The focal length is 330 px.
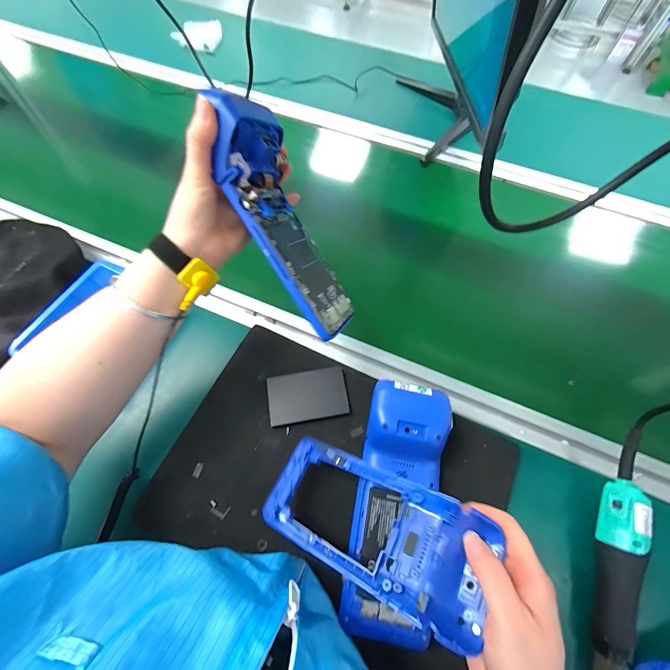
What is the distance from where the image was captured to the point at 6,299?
0.394 m

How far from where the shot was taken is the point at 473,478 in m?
0.361

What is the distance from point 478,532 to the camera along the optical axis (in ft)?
0.828

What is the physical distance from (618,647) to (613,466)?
152 mm

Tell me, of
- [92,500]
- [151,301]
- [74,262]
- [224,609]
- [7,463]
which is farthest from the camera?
[74,262]

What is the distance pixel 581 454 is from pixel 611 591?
4.96 inches

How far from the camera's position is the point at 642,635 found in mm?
311

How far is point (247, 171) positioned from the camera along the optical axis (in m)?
0.281

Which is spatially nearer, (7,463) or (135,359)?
(7,463)

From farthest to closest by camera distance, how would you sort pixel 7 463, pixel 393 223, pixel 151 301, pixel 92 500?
pixel 393 223 → pixel 92 500 → pixel 151 301 → pixel 7 463

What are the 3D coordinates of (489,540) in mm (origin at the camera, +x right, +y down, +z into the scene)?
(117, 155, 249)

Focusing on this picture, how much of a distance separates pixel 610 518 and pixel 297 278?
379mm

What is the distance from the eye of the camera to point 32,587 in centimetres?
18.5

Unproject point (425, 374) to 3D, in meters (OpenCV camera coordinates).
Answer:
(0.127, 0.055, 0.466)

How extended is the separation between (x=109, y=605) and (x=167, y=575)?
0.031 metres

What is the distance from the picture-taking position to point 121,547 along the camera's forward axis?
22.4 cm

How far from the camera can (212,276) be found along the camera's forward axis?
299 mm

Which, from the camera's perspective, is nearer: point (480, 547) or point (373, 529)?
point (480, 547)

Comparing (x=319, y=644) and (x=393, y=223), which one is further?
(x=393, y=223)

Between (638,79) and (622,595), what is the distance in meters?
2.754

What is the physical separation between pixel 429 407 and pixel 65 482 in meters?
0.319

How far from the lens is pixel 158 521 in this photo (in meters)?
0.330

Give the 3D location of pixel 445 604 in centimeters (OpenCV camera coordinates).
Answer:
(7.7, 18.7, 22.9)
